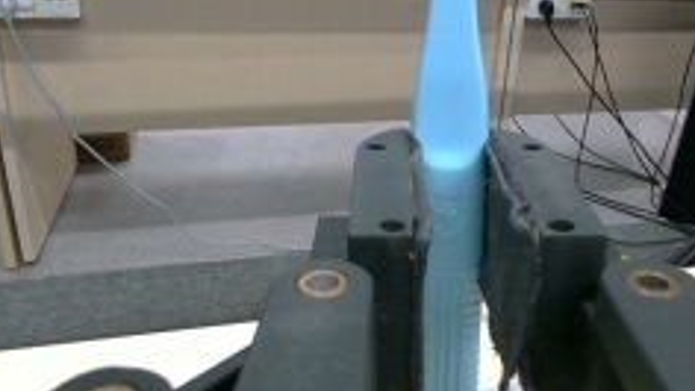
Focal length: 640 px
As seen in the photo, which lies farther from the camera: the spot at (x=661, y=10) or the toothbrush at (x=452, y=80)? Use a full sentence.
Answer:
Of the two, the spot at (x=661, y=10) and the toothbrush at (x=452, y=80), the farther is the spot at (x=661, y=10).
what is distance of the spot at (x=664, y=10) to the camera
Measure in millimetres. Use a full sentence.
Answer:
The distance from the camera to the spot at (x=664, y=10) is 1485 mm.
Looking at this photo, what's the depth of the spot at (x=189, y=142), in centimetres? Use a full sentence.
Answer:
The camera sees the spot at (x=189, y=142) at a depth of 212.1 cm.
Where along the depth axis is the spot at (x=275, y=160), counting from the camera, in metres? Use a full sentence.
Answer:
The spot at (x=275, y=160) is at a depth of 2.031 m.
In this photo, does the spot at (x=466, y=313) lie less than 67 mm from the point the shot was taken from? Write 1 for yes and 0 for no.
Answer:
0
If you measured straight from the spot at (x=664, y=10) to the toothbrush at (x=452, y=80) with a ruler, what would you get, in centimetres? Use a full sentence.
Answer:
The spot at (x=664, y=10) and the toothbrush at (x=452, y=80) sit about 164.6 cm from each other.
